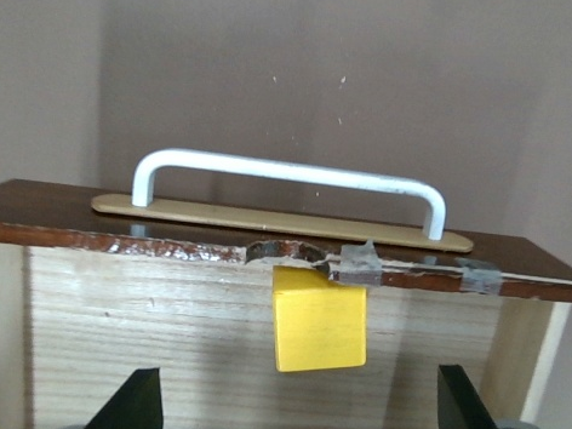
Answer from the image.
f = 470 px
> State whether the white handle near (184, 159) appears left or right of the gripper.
Left
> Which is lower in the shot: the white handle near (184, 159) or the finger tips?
The finger tips
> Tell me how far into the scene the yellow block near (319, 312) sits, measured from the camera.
About 23.7 cm
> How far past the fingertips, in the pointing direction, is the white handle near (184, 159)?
About 7.9 cm
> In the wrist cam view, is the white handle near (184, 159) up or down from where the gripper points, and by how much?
7.4 cm up
